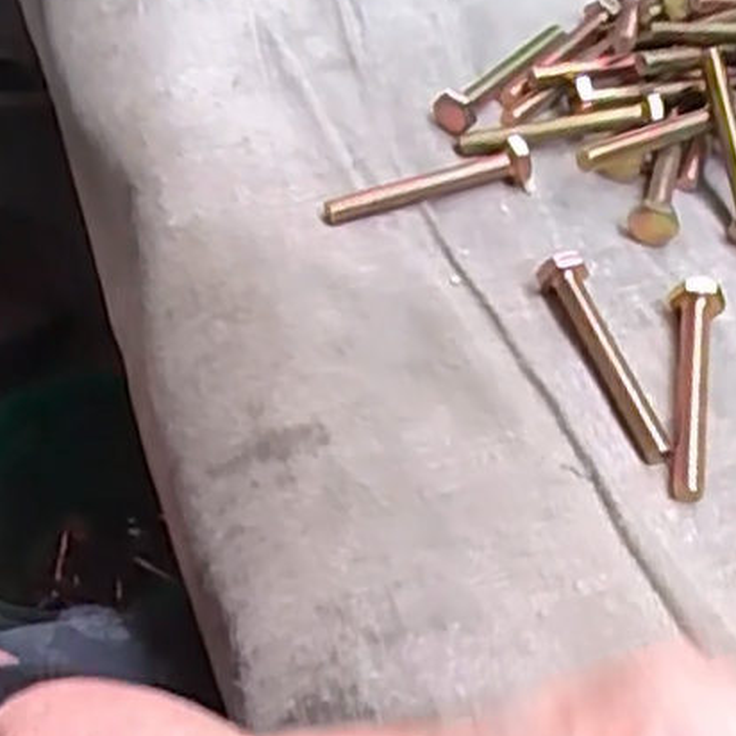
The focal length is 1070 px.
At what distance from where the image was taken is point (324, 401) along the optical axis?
0.906ft

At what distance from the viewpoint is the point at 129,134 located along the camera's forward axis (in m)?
0.344

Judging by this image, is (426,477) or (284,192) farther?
(284,192)

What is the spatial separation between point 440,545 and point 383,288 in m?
0.081

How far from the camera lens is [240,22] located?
0.379 meters

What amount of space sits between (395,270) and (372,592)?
0.101 m

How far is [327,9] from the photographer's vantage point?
0.391m

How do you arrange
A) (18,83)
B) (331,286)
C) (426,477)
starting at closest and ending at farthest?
(426,477)
(331,286)
(18,83)

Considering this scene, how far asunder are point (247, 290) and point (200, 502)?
6.2 centimetres

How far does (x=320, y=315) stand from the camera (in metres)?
0.292

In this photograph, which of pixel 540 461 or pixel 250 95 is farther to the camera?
pixel 250 95

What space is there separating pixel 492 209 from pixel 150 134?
110 mm

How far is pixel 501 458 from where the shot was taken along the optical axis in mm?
264

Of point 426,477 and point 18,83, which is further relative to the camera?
point 18,83

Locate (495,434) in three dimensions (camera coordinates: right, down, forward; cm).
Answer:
(3.2, 1.7, 26.8)

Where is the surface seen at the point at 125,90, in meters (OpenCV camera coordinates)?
(-0.080, -0.092, 0.355)

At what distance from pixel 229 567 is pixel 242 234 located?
0.101 metres

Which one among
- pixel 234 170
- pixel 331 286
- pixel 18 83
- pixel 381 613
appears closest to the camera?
pixel 381 613

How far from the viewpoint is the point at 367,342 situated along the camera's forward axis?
288 millimetres

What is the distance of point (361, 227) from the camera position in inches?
12.45

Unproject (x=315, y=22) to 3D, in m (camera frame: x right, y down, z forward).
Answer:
(-0.019, -0.126, 0.384)

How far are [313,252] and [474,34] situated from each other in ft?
0.406

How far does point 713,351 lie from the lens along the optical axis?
0.288 meters
